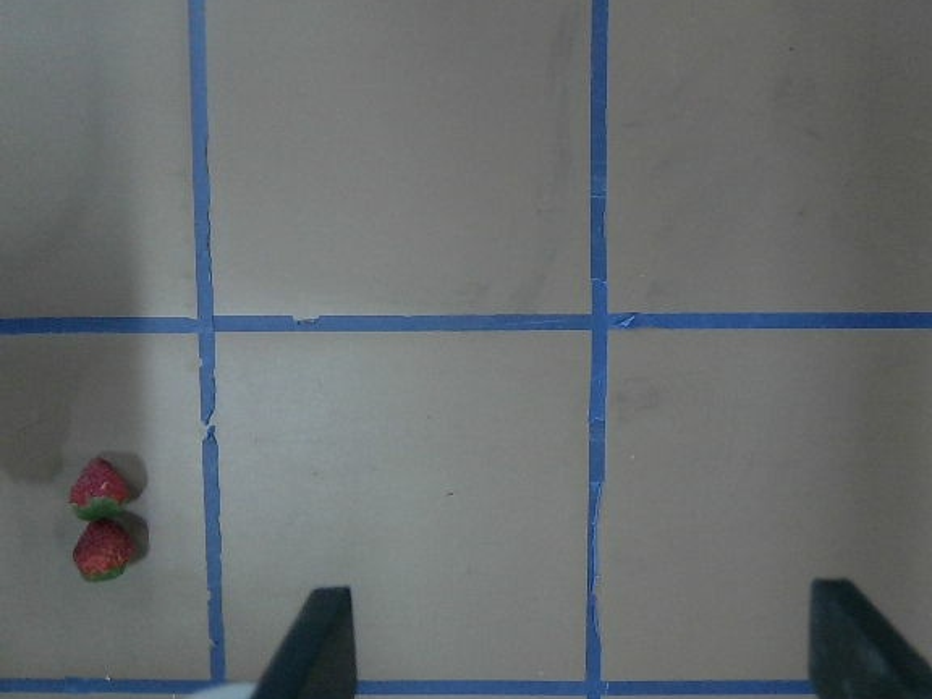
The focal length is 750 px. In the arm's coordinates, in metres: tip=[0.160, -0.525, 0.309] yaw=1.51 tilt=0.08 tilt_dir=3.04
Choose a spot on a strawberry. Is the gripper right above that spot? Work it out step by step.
Strawberry: pixel (99, 494)
Going straight down, the gripper lands at: (544, 412)
Offset right in the image ≈ -0.267 m
Offset up in the image ≈ -0.039 m
Image right, in the arm's axes = (cos(yaw), sin(yaw)) = (cos(1.51), sin(1.51)) = (0.061, 0.998)
Image up, in the arm's axes = (-sin(yaw), cos(yaw)) = (-0.998, 0.061)
Move = offset right × image right + offset up × image up = -0.267 × (0.061, 0.998) + (-0.039) × (-0.998, 0.061) = (0.023, -0.269) m
New position = tip + move = (0.160, -0.525) + (0.023, -0.269) = (0.183, -0.794) m
Distance to move = √(0.023² + (-0.269)²) = 0.270 m
Lined up (within 0.02 m)? 0.270 ≥ 0.02, so no
